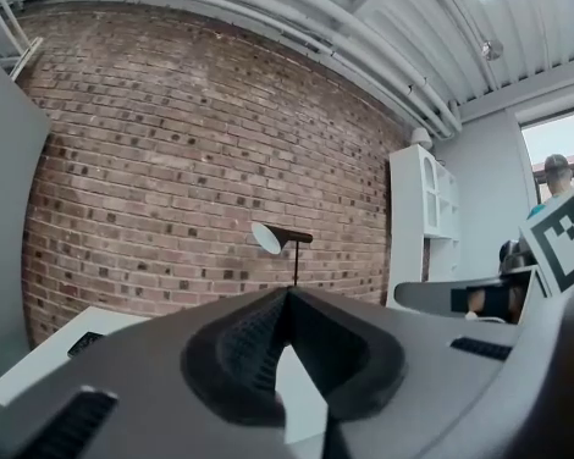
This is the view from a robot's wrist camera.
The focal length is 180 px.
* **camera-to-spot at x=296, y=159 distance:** 98.6 centimeters
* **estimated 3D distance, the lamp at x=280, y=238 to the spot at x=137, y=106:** 88.9 centimeters
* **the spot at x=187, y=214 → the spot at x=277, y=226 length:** 43.6 centimeters
